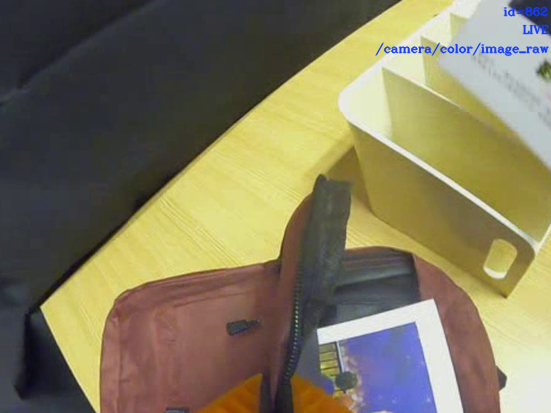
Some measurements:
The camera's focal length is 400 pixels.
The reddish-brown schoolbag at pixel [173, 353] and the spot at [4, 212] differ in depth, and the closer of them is the reddish-brown schoolbag at pixel [173, 353].
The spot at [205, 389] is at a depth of 31.3 centimeters.
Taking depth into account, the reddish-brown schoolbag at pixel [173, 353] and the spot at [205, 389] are 5.3 centimeters apart.
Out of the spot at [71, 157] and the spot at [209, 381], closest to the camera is the spot at [209, 381].
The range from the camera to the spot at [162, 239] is 59.5 centimeters.
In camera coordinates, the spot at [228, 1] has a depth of 45.3 centimeters.
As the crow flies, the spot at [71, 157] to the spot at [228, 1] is 30.9 centimeters.
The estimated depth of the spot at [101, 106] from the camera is 42.7 centimeters.
